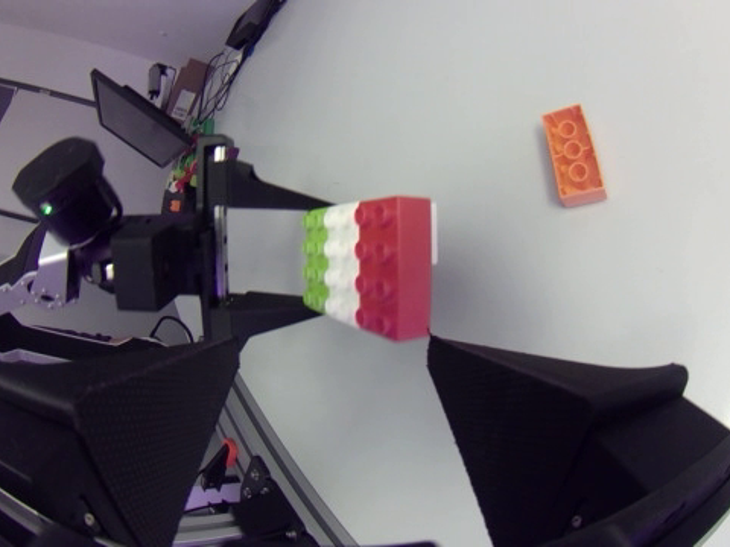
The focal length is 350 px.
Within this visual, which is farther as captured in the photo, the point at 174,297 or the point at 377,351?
the point at 377,351

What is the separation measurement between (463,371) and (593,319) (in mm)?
142

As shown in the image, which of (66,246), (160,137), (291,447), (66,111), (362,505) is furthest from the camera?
(66,111)

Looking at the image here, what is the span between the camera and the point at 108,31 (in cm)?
124.0

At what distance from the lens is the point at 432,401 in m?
0.256

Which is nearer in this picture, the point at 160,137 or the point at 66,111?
the point at 160,137

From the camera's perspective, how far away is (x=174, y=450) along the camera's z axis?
0.067 m

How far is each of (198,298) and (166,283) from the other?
0.594 metres

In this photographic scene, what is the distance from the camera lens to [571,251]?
0.648 ft

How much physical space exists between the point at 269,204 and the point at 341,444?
24.4 centimetres

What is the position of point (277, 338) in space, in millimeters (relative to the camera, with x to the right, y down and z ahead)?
(-111, 84, 431)

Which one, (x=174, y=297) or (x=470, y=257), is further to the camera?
(x=470, y=257)

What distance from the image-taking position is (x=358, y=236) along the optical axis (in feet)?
0.541

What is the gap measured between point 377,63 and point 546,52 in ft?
0.728

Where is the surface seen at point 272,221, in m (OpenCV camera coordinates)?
(-0.135, -0.077, 0.493)

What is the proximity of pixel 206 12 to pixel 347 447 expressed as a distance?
5.268 feet

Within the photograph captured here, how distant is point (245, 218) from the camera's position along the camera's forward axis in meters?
0.570

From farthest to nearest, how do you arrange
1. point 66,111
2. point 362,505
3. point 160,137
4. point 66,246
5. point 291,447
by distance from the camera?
point 66,111, point 160,137, point 291,447, point 362,505, point 66,246

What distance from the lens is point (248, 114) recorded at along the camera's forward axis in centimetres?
67.9

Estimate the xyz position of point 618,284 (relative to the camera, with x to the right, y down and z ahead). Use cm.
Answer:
(15.6, 0.9, 17.1)

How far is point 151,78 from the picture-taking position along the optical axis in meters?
0.951

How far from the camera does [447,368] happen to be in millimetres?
104

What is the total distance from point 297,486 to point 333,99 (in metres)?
0.488
